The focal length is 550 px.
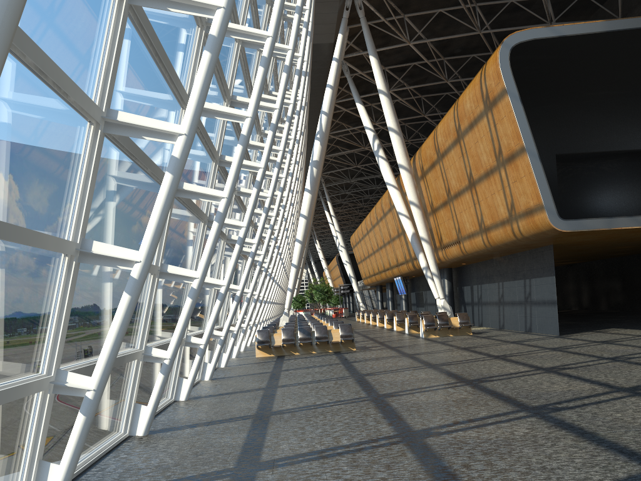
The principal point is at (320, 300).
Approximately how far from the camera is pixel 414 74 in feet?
130

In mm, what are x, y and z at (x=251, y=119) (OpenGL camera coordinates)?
(-913, 2411, -7350)

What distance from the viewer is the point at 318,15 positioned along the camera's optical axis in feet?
78.4

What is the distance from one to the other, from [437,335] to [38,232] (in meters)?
18.8

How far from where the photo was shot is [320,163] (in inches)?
958

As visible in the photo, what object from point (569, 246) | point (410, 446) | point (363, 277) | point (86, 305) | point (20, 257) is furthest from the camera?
point (363, 277)

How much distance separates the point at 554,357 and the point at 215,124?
29.0ft

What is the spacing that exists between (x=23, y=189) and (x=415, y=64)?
3712 centimetres

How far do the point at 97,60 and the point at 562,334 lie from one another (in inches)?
702

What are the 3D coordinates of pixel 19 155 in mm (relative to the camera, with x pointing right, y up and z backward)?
(-1960, 943, -3596)

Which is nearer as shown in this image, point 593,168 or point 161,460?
point 161,460

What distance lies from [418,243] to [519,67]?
38.6ft

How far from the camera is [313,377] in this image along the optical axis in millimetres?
11860

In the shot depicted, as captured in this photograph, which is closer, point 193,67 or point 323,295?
point 193,67

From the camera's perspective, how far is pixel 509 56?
47.9 feet

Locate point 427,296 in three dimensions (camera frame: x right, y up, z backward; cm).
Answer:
(703, 26, -3633)

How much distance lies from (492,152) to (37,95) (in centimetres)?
1502

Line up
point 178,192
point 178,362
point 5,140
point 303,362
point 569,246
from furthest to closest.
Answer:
1. point 569,246
2. point 303,362
3. point 178,362
4. point 178,192
5. point 5,140

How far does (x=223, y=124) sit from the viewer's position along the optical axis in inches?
396

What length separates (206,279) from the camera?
1003cm

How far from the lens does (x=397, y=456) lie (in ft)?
18.1

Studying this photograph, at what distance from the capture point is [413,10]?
30.4 m
